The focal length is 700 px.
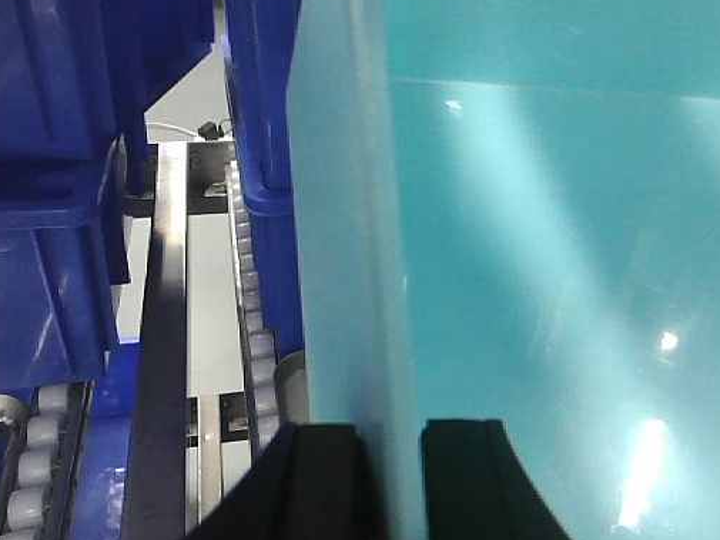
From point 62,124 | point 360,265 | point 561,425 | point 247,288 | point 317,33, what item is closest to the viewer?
point 360,265

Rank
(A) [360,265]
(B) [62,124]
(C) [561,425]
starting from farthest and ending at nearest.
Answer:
(B) [62,124] > (C) [561,425] > (A) [360,265]

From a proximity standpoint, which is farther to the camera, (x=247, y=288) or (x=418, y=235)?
(x=247, y=288)

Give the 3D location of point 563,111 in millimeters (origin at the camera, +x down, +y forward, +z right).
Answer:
(-55, 241, 70)

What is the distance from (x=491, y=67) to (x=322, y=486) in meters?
0.182

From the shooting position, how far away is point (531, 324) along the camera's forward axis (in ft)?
0.741

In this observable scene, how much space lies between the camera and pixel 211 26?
2.785 ft

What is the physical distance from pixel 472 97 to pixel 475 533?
18.5 cm

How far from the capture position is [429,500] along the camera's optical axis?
9.0cm

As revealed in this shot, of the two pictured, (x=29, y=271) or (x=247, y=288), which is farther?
(x=247, y=288)

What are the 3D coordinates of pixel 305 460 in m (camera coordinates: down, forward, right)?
(0.028, 0.104, -0.008)

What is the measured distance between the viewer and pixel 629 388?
0.221 metres

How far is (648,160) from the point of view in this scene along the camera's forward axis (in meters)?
0.237

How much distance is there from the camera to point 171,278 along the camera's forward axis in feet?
2.250

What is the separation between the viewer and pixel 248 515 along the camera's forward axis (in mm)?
90

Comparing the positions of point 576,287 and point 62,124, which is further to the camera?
point 62,124

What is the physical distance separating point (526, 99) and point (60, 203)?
34.8 centimetres

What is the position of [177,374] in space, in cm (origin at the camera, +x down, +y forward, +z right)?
(8.7, 59.6, -15.3)

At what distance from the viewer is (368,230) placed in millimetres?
123

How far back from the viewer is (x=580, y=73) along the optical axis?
24.1 centimetres

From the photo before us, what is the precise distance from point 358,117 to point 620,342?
0.139 m

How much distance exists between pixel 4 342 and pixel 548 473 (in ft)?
1.501

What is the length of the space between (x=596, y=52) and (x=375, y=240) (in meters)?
0.160
